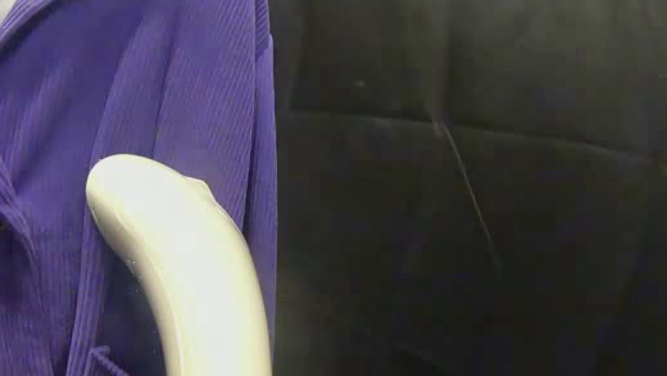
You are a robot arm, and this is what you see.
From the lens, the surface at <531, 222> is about 48 centimeters away.
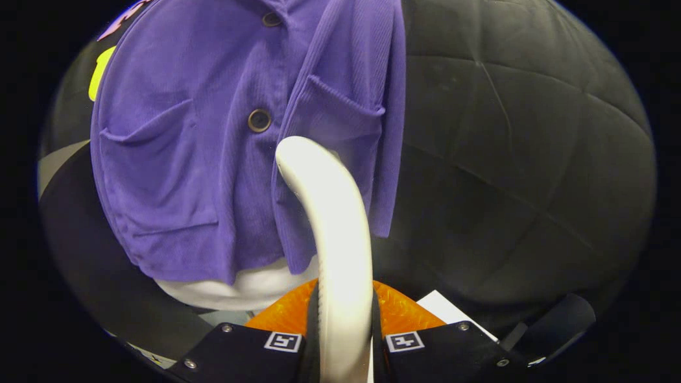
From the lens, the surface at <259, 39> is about 11 centimeters away.
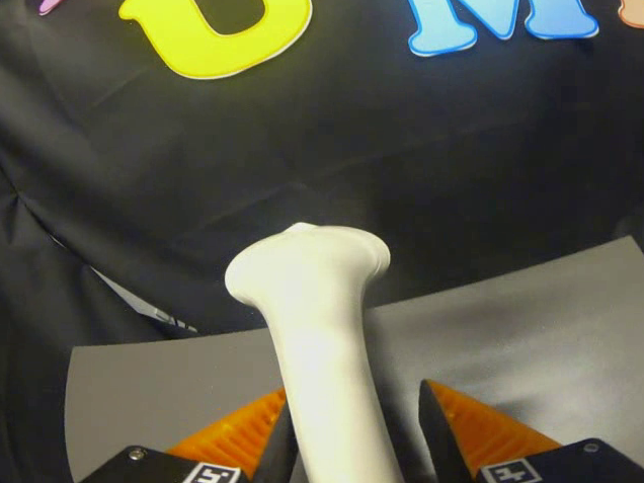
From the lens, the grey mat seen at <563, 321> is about 14 centimeters away.
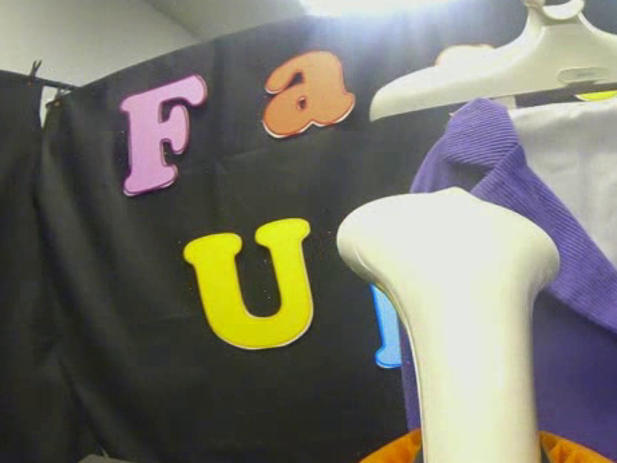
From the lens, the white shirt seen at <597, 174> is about 30 centimeters away.
